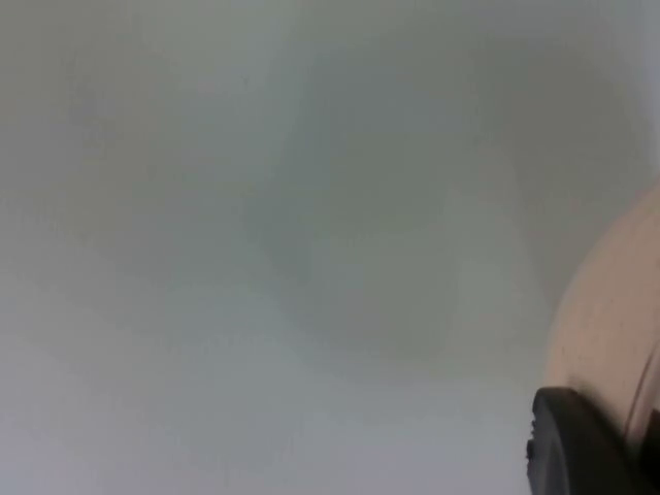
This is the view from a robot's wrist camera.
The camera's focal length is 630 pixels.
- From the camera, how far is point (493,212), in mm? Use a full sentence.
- The camera is separated from point (493,212) by 229 millimetres.
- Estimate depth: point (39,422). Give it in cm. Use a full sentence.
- The camera sees point (39,422) at a depth of 20.8 centimetres.
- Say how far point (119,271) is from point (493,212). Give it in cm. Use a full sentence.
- The distance separating point (119,271) and point (493,212) is roughly 13.1 centimetres.
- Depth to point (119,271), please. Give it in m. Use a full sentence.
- The depth of point (119,271) is 0.206 metres.
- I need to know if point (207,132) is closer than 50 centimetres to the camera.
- Yes.
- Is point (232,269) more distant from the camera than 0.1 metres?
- Yes.
